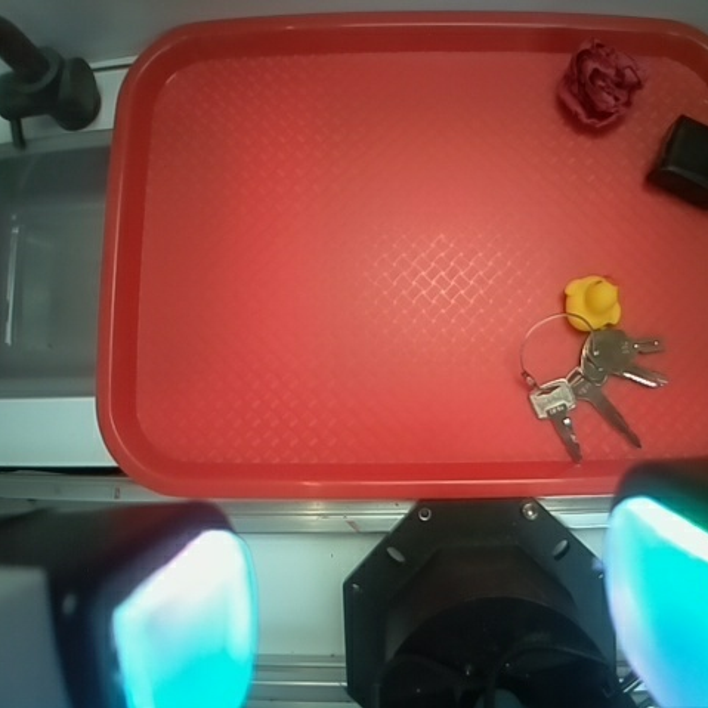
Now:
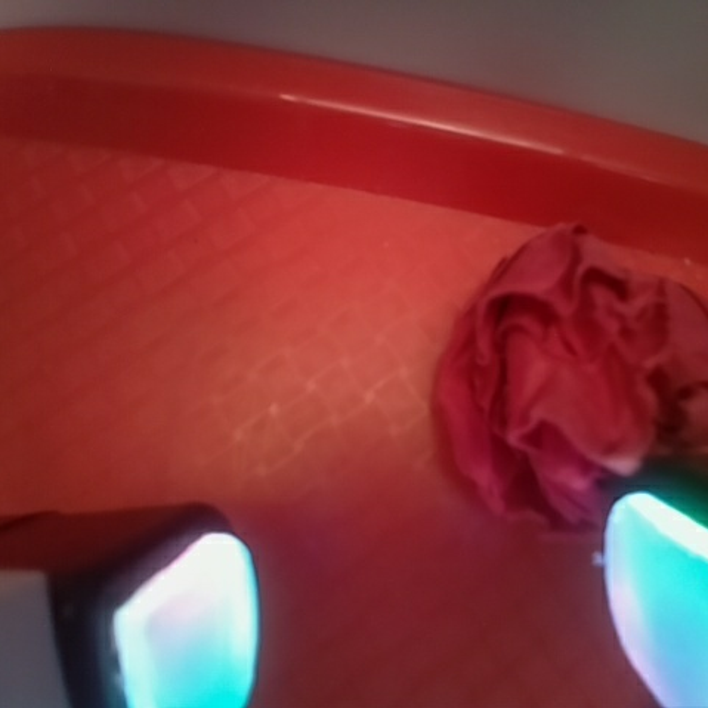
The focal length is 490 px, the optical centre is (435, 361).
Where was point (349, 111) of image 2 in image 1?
[520, 25]
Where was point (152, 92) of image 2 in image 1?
[461, 29]
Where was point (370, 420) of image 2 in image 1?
[541, 115]
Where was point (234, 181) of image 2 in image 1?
[483, 55]
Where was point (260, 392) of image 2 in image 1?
[508, 112]
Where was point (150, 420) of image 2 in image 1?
[479, 124]
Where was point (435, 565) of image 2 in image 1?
[569, 151]
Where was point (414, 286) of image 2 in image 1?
[545, 76]
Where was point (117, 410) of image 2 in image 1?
[469, 123]
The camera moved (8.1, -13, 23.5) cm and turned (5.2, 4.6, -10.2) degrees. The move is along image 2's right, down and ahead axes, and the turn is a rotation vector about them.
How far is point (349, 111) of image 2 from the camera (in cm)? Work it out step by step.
In image 1: (520, 25)
Lens distortion: too large to triangulate
Estimated depth ≈ 8.9 cm
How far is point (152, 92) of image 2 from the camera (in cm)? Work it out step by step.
In image 1: (461, 29)
Lens distortion: too large to triangulate
Estimated depth ≈ 8.8 cm
